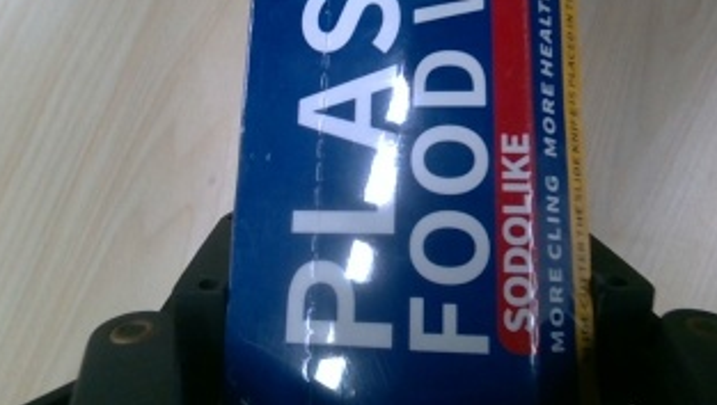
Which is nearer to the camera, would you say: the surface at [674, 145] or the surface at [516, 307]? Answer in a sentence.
That's the surface at [516, 307].
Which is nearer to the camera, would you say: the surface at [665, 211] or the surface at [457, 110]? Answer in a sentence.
That's the surface at [457, 110].
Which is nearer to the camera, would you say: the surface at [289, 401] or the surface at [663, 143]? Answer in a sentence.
That's the surface at [289, 401].
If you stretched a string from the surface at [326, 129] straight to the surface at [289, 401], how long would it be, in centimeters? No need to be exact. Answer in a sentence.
I get 4 cm.
